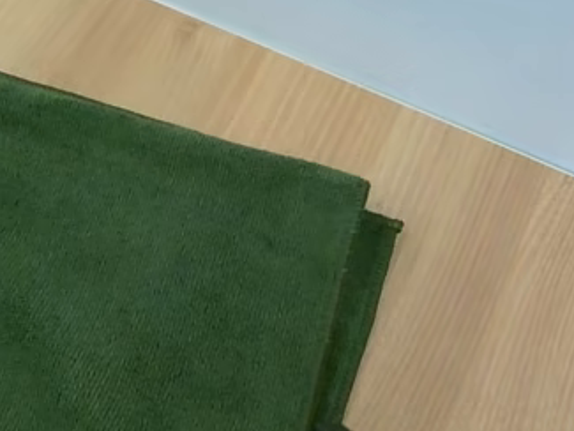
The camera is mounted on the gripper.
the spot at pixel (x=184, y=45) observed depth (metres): 0.397
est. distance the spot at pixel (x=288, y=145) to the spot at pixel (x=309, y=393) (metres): 0.137
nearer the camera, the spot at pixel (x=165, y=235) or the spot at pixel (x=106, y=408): spot at pixel (x=106, y=408)
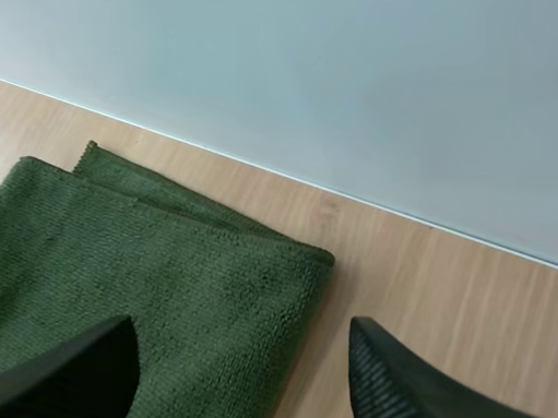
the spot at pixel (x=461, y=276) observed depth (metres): 0.183
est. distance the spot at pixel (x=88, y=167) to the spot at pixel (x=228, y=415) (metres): 0.180
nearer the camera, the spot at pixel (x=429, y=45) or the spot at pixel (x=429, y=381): spot at pixel (x=429, y=381)
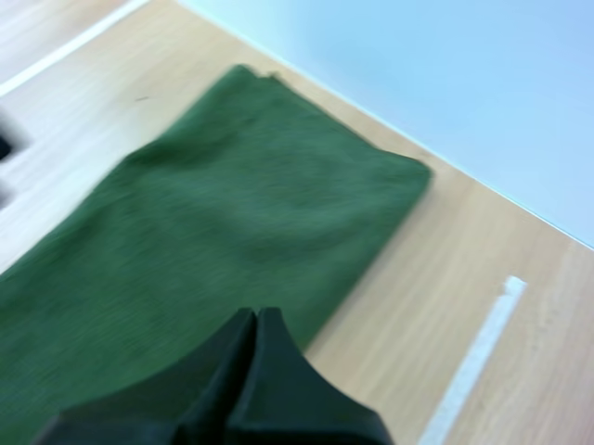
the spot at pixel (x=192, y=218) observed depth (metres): 0.267
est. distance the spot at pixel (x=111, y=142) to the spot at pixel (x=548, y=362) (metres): 0.365
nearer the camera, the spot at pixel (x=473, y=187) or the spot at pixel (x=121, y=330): spot at pixel (x=121, y=330)
